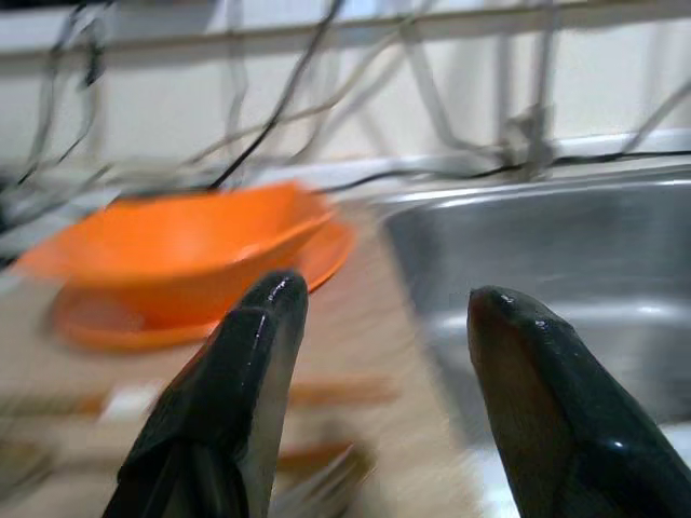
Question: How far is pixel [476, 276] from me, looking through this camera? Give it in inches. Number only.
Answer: 22.0

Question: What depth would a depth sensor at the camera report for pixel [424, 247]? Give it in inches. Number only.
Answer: 20.5

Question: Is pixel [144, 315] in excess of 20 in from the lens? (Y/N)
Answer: N

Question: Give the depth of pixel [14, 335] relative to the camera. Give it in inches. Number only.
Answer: 11.3

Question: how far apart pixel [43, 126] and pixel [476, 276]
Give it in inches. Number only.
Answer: 22.4

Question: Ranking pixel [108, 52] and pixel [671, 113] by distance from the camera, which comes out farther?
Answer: pixel [671, 113]

